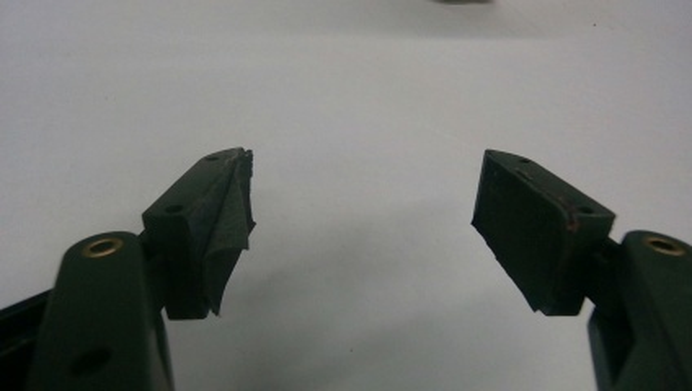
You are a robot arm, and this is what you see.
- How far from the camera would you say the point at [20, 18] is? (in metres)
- roughly 0.159 m
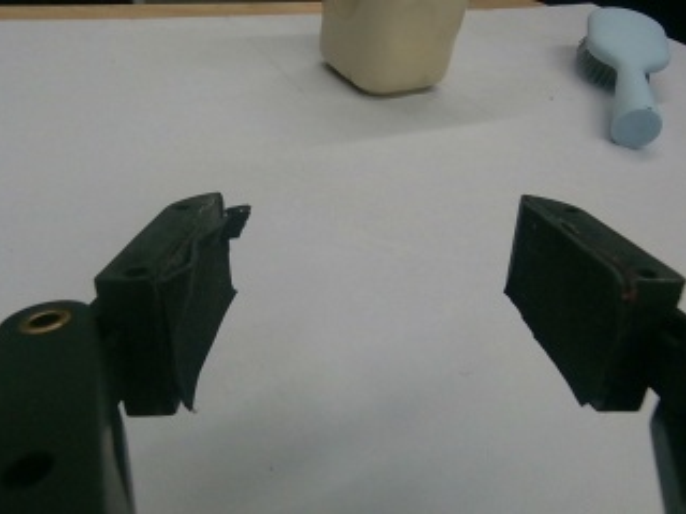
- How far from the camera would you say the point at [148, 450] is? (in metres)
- roughly 0.136 m
